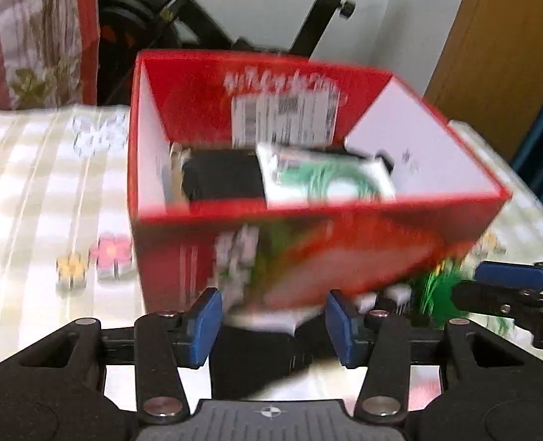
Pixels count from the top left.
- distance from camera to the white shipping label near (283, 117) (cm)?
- 42.6 cm.
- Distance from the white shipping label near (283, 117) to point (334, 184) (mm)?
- 130 mm.
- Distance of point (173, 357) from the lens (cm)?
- 7.8 cm.
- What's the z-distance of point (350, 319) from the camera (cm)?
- 10.4 cm.
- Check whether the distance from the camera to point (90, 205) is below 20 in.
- Yes.
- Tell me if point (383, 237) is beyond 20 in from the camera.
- No.
